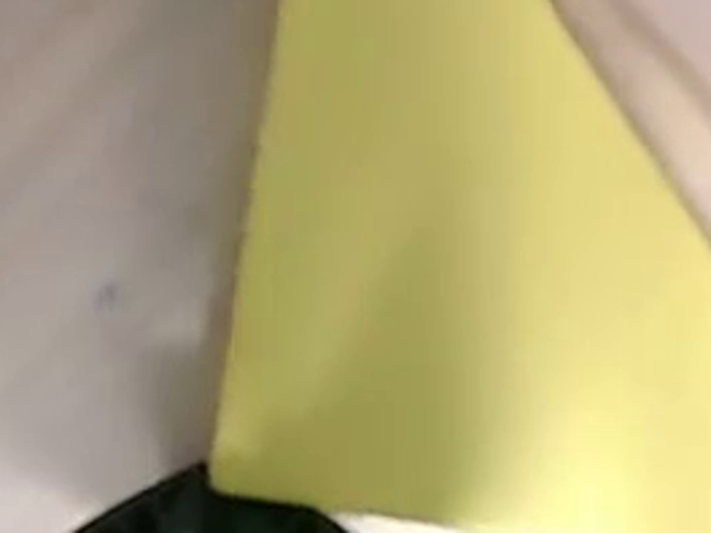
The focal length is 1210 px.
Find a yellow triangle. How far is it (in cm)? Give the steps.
Pixel: (491, 224)
Edges: (216, 428), (642, 145)
Apparent size = √((642 - 216)² + (428 - 145)²) = 511 px
Real size ≈ 4.6 cm
Depth = focal length × real size / apparent size = 1210 × 4.6 / 511 = 10.9 cm
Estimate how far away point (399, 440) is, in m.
0.11
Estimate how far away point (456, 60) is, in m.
0.11
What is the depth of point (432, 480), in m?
0.11
